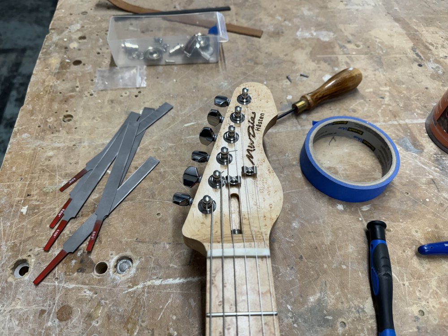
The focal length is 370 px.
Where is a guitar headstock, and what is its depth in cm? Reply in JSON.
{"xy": [234, 176], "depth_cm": 31.0}
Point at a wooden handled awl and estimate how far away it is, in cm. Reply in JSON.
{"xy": [327, 90], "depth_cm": 41.3}
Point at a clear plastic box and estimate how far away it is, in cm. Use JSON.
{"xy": [166, 38], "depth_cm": 45.2}
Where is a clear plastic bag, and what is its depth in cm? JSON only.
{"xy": [120, 78], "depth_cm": 44.3}
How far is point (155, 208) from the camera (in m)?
0.35
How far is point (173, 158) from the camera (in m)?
0.38
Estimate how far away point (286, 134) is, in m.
0.40
